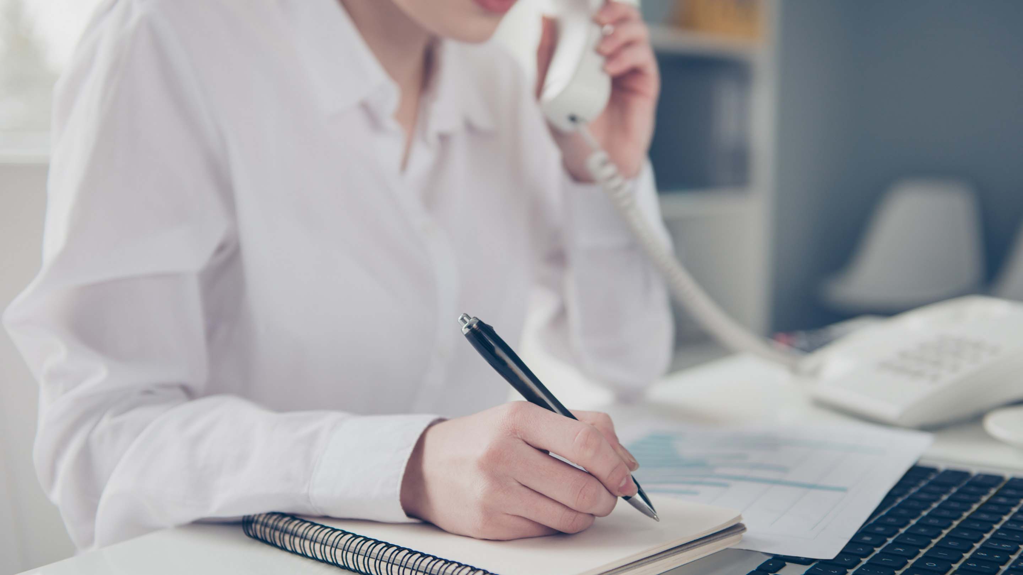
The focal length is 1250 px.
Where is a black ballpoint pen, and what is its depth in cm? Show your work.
Pixel: (528, 385)
Endpoints: (460, 315), (659, 520)
Apparent size = √((659 - 460)² + (520 - 315)²) = 286 px
True size ≈ 12.5 cm
Depth = focal length × true size / apparent size = 1250 × 12.5 / 286 = 54.6 cm
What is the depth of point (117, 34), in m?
0.684
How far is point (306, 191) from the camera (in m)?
0.758
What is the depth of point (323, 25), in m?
0.788
